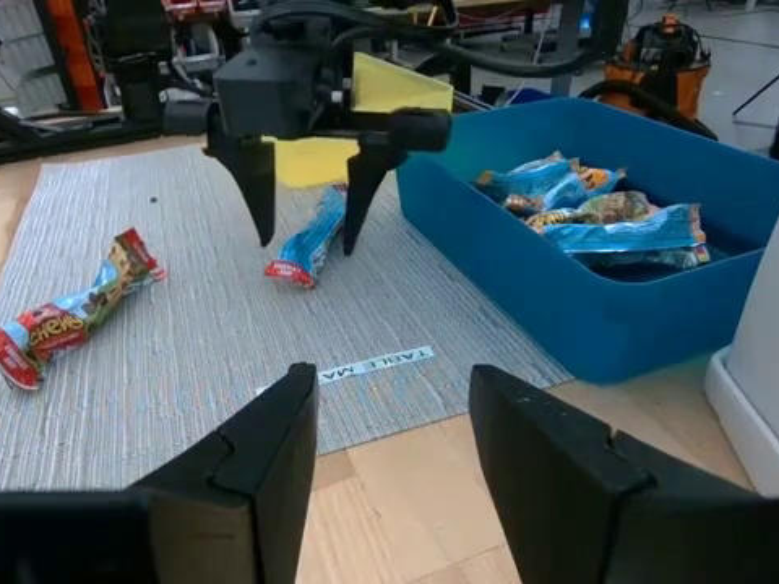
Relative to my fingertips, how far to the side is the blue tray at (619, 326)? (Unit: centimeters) That's 11.4 cm right.
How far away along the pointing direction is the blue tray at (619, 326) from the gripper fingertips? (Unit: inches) Something like 4.9 in.
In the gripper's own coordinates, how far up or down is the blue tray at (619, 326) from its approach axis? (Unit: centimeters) Move 4.2 cm down.
